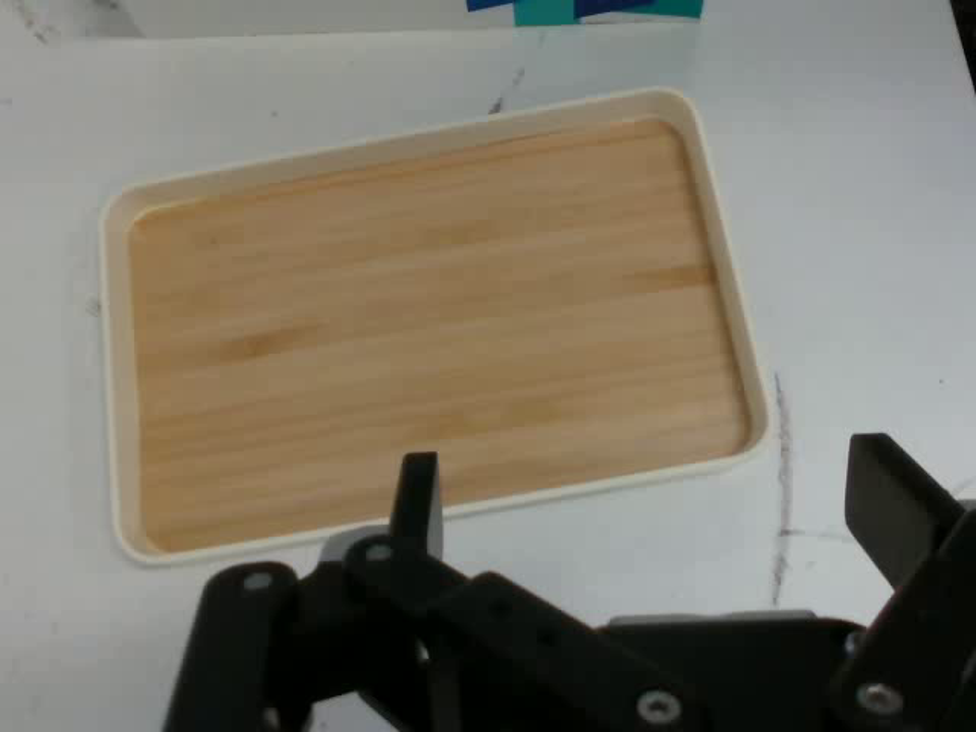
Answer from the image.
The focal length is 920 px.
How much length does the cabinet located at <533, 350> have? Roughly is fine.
I don't see the cabinet anywhere in the frame.
